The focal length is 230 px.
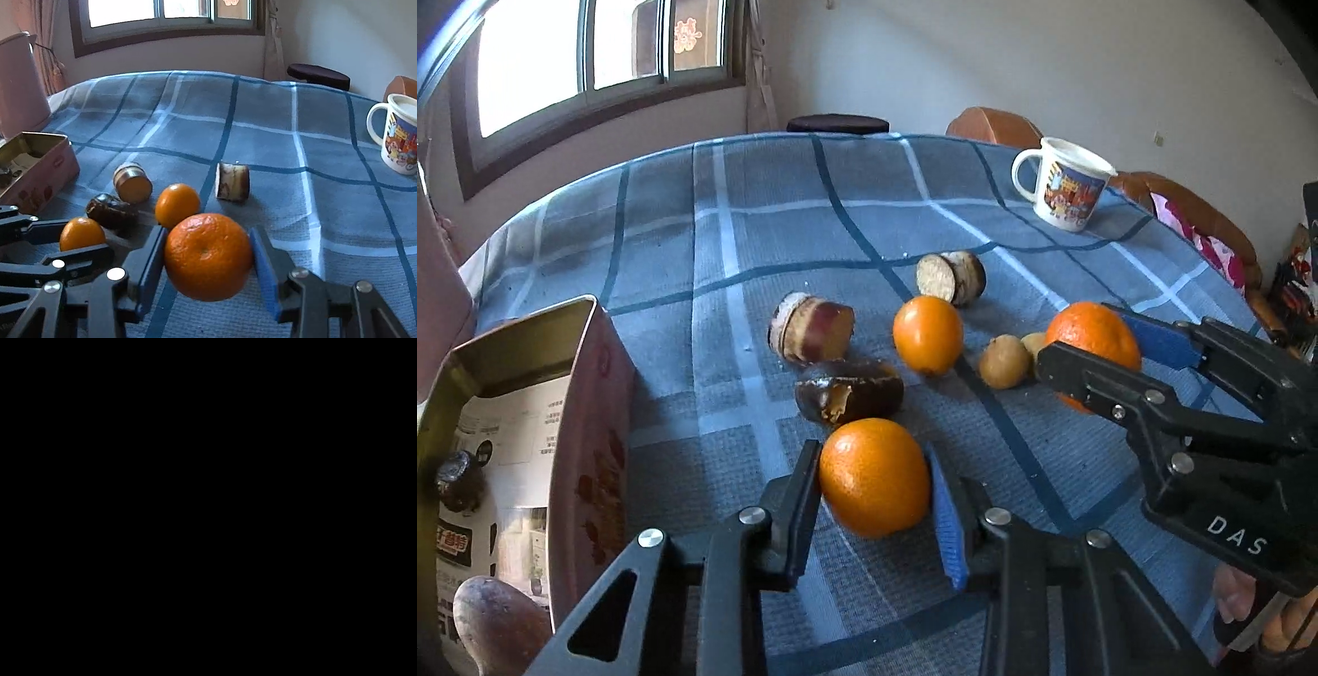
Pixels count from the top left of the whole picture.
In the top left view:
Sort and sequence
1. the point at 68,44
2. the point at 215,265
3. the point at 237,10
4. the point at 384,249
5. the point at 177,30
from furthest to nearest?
the point at 237,10, the point at 177,30, the point at 68,44, the point at 384,249, the point at 215,265

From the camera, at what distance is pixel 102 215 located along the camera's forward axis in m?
0.16

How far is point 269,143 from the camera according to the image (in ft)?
0.98

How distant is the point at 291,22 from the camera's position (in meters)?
2.00

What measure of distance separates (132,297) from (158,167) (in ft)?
0.64

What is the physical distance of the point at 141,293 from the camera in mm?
67

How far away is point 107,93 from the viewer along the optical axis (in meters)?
0.41

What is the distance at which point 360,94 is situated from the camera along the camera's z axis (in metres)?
1.86

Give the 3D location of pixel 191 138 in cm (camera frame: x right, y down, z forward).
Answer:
(-2.3, -4.2, 30.7)

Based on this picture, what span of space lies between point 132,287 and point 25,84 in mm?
490

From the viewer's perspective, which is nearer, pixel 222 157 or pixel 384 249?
pixel 384 249

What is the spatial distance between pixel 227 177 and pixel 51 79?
108.0 cm

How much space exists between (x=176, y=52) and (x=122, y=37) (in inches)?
17.49

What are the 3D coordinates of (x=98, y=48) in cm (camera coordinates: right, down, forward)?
(-61.2, -68.3, 101.2)

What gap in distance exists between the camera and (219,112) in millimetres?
357

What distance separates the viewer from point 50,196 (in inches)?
8.31

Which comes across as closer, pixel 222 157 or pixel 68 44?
pixel 222 157
